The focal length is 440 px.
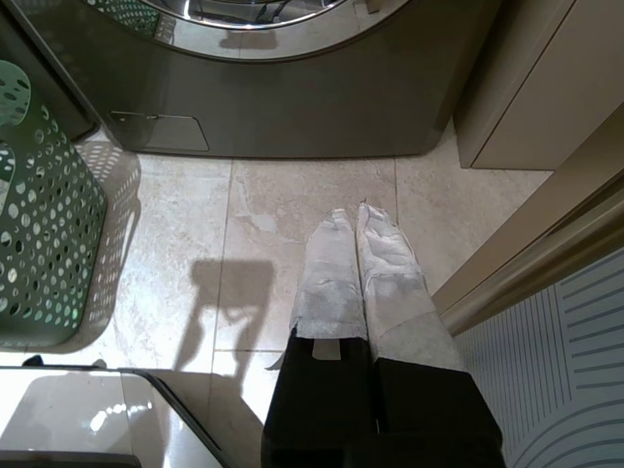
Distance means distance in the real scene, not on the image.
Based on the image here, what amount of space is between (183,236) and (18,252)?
313 millimetres

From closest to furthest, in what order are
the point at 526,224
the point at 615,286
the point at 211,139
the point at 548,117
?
the point at 615,286 < the point at 526,224 < the point at 548,117 < the point at 211,139

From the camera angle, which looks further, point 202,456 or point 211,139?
point 211,139

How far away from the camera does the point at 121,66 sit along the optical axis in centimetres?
70.6

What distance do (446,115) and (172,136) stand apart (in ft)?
1.75

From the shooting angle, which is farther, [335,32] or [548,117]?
[548,117]

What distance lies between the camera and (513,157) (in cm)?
86.9

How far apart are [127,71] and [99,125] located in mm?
314

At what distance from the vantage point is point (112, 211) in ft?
2.98

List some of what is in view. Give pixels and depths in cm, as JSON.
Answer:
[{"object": "cabinet", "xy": [532, 80], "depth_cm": 67.4}]

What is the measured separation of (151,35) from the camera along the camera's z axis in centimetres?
63.0

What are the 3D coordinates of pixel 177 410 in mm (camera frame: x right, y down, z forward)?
(-165, 216, 533)

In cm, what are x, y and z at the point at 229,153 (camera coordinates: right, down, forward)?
(-17.2, -16.7, 91.7)

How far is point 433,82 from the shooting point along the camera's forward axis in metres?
0.71

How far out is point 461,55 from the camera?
66.5 cm

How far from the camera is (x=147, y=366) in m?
0.79

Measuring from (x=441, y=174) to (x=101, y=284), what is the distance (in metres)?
0.72

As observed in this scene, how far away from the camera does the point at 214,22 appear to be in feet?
1.96
